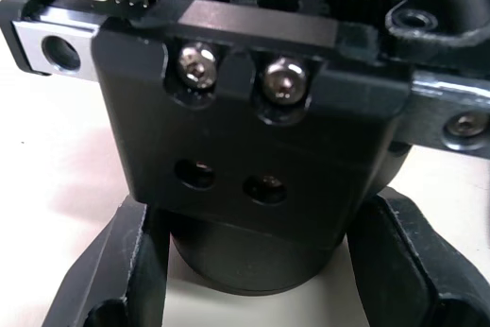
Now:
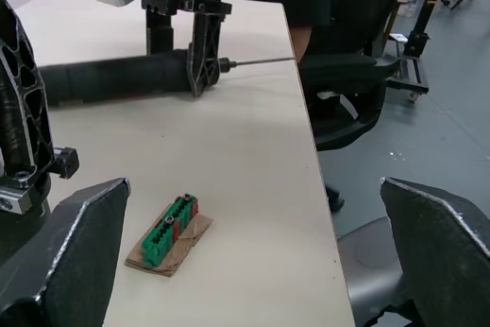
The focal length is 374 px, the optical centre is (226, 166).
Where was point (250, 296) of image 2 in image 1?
out of view
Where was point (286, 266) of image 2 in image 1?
out of view
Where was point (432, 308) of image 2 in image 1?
on the gripper
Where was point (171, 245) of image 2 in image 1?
out of view
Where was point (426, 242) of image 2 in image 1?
on the gripper
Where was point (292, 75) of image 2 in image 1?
out of view
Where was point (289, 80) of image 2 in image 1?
out of view
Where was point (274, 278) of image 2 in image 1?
out of view
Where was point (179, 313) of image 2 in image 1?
out of view
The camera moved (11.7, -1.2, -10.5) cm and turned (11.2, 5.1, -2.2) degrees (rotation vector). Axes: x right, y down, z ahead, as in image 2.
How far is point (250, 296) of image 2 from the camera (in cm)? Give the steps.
In image 1: out of view, so can't triangulate
Depth ~ 19.0 cm
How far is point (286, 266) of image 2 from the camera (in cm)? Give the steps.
In image 1: out of view, so can't triangulate
Depth ~ 20.7 cm
